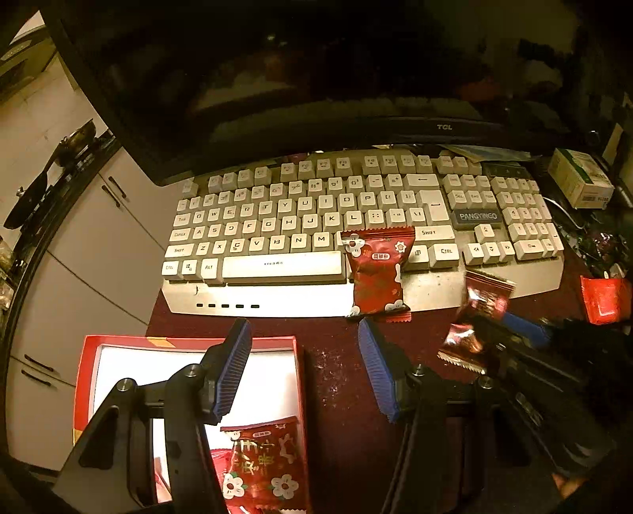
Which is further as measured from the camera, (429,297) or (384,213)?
(384,213)

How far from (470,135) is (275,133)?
0.215 m

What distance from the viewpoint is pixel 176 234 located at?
0.766 feet

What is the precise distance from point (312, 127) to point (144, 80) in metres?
0.179

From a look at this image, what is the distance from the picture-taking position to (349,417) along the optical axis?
14.4 cm

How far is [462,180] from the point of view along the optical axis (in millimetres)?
197

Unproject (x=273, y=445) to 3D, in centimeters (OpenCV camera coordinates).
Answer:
(-2.0, 11.8, 12.1)

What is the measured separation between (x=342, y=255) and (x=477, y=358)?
13.9cm

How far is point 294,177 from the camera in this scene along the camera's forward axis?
0.234 metres

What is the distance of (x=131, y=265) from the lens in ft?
2.785

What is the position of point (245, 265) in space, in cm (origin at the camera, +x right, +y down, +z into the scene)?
(-5.0, 0.5, 20.3)

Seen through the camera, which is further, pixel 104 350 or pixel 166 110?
pixel 104 350

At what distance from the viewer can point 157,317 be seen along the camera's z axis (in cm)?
22.3

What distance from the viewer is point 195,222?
23.4cm

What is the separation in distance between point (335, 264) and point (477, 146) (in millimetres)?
223

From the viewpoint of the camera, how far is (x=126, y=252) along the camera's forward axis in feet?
2.713

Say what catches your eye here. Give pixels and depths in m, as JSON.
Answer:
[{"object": "red box", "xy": [186, 342], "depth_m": 0.172}, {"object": "bright red snack packet", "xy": [376, 272], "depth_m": 0.162}]
